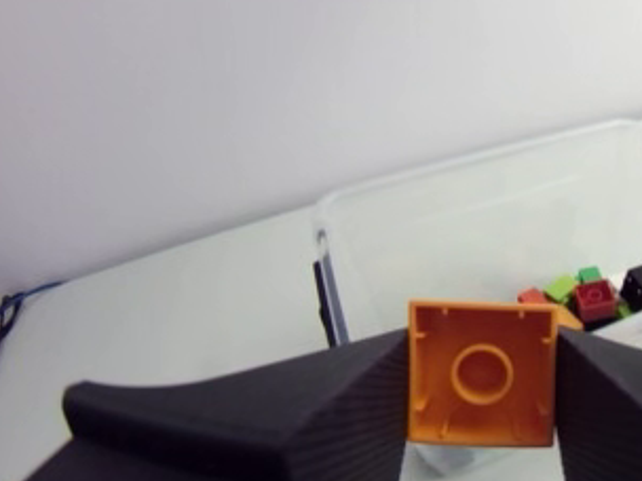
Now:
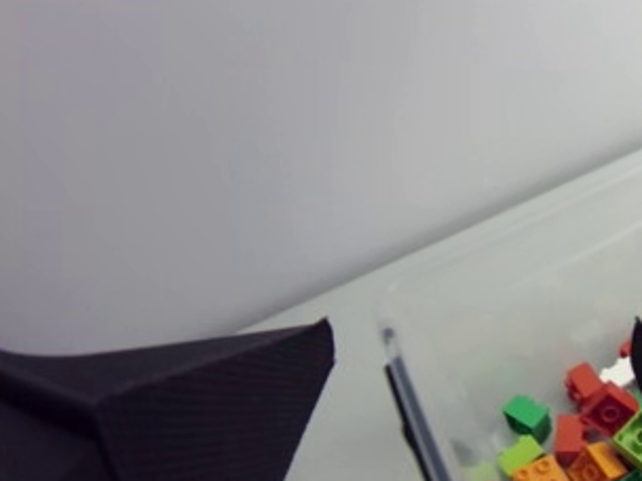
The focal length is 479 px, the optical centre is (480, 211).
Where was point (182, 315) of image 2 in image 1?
[138, 220]
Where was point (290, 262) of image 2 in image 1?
[244, 184]
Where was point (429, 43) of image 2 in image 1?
[402, 7]
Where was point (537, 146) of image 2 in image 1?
[483, 115]
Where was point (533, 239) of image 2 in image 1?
[454, 179]
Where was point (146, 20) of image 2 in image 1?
out of view
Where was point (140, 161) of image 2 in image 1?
[128, 71]
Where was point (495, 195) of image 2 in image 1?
[438, 153]
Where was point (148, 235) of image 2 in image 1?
[122, 140]
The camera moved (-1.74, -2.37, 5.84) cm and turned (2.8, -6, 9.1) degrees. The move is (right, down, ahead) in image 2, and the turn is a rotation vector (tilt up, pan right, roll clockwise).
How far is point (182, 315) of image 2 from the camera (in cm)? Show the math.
In image 1: (138, 220)
Lens distortion: too large to triangulate
Depth by eye ≈ 50.6 cm
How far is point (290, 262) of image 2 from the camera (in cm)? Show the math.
In image 1: (244, 184)
Lens distortion: too large to triangulate
Depth by eye ≈ 53.5 cm
